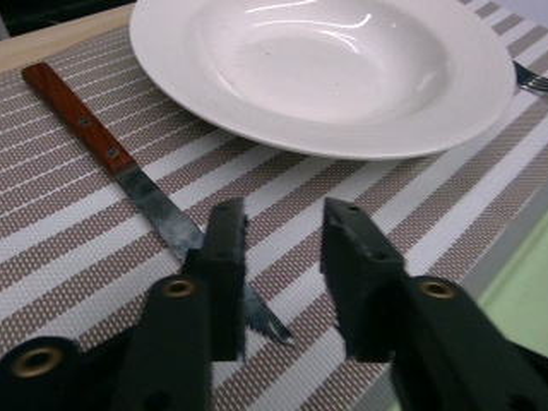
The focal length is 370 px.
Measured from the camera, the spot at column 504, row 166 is 21.0 centimeters away.
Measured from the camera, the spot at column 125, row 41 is 24.4 centimeters away.
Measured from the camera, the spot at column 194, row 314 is 6.2 centimeters away.
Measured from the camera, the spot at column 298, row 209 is 17.6 centimeters away.
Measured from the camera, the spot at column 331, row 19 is 25.6 centimeters away.
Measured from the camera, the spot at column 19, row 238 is 14.8 centimeters away.
